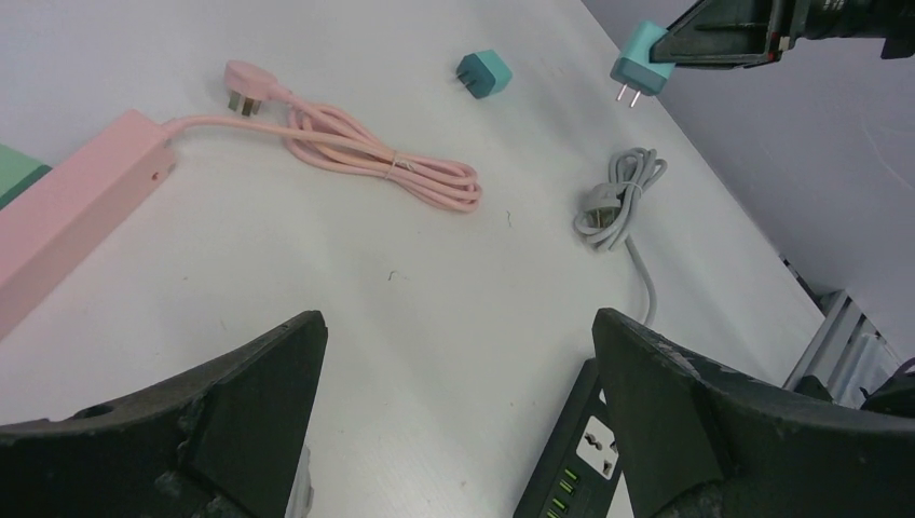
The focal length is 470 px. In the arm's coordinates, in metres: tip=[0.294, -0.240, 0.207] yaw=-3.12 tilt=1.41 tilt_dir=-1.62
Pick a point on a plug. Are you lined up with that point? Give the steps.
Plug: at (643, 75)
Where the gripper would land if lowered vertically: (342, 424)
Offset right in the image ≈ 0.180 m
Offset up in the image ≈ 0.253 m
Image right, in the arm's axes = (cos(yaw), sin(yaw)) = (cos(-3.12), sin(-3.12)) = (-1.000, -0.022)
Image up, in the arm's axes = (-sin(yaw), cos(yaw)) = (0.022, -1.000)
Move = offset right * image right + offset up * image up = 0.180 * (-1.000, -0.022) + 0.253 * (0.022, -1.000) = (-0.174, -0.257) m
New position = tip + move = (0.294, -0.240) + (-0.174, -0.257) = (0.120, -0.497) m
Distance to move = sqrt((-0.174)^2 + (-0.257)^2) = 0.310 m
Lined up (within 0.02 m)? 0.310 >= 0.02, so no
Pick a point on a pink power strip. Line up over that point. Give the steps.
Pink power strip: at (62, 216)
Where the gripper would land if lowered vertically: (342, 424)
Offset right in the image ≈ -0.168 m
Offset up in the image ≈ 0.086 m
Image right, in the arm's axes = (cos(yaw), sin(yaw)) = (cos(-3.12), sin(-3.12)) = (-1.000, -0.022)
Image up, in the arm's axes = (-sin(yaw), cos(yaw)) = (0.022, -1.000)
Move = offset right * image right + offset up * image up = -0.168 * (-1.000, -0.022) + 0.086 * (0.022, -1.000) = (0.170, -0.082) m
New position = tip + move = (0.294, -0.240) + (0.170, -0.082) = (0.464, -0.322) m
Distance to move = sqrt(0.170^2 + (-0.082)^2) = 0.189 m
Lined up already (within 0.02 m)? 0.189 >= 0.02, so no
